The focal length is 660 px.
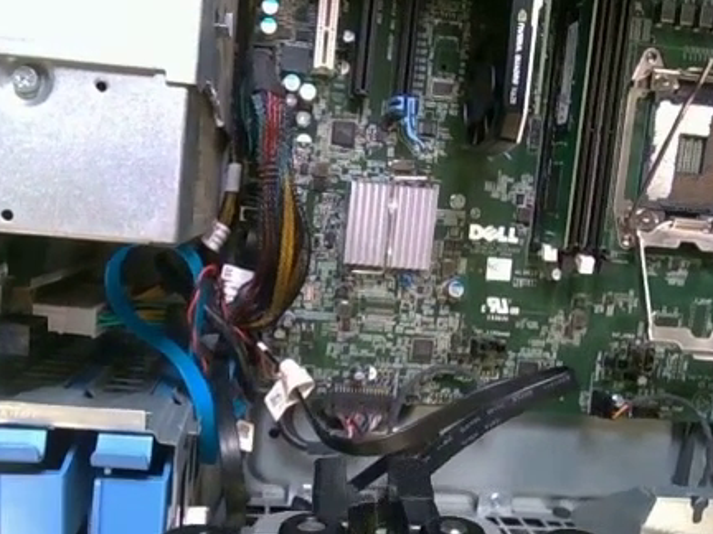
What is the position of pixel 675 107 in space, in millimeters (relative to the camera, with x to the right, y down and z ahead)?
(162, -81, 343)

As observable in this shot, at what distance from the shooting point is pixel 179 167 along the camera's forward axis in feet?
0.571

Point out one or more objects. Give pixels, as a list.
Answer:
- blue disk wire (172, 356)
- flat black disk wire (477, 406)

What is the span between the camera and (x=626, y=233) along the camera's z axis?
0.346m

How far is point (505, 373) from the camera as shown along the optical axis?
0.348 meters

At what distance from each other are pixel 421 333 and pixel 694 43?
0.662 ft

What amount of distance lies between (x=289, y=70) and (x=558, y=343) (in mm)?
197

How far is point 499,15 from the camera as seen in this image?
0.270 meters

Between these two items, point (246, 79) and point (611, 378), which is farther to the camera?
point (611, 378)

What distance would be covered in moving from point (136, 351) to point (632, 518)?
0.222 meters

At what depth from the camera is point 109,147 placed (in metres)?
0.170

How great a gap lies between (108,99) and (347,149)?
0.165m

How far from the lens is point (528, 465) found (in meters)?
0.368

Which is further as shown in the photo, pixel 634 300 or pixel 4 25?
pixel 634 300

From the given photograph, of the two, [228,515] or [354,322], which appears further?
[354,322]

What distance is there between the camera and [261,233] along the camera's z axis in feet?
0.816

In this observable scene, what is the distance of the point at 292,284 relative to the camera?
25.8 cm

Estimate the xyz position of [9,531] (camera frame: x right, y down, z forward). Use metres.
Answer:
(-0.103, 0.078, 0.183)
